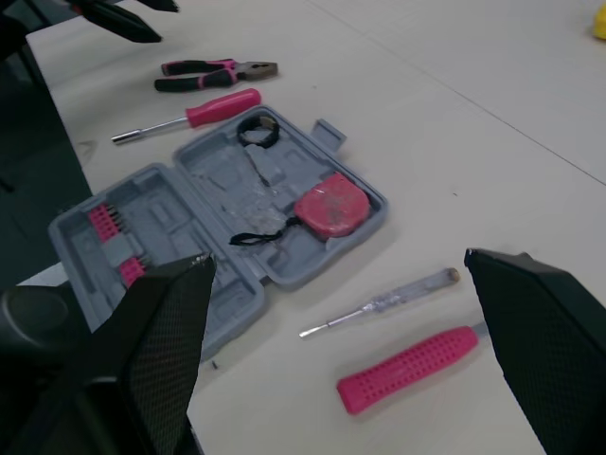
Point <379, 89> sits 43.8 centimeters from the camera.
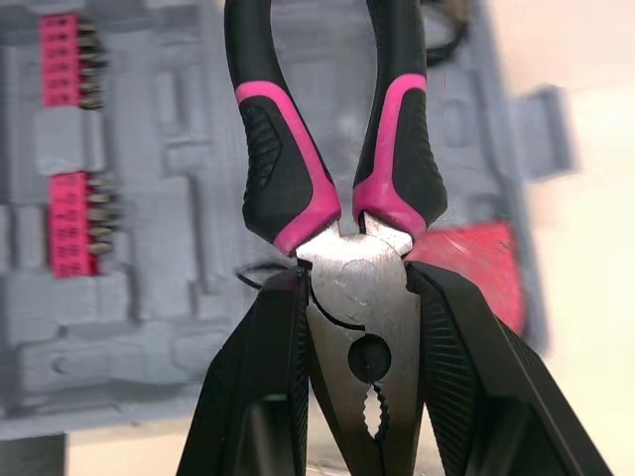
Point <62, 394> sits 16.9 centimeters from the camera.
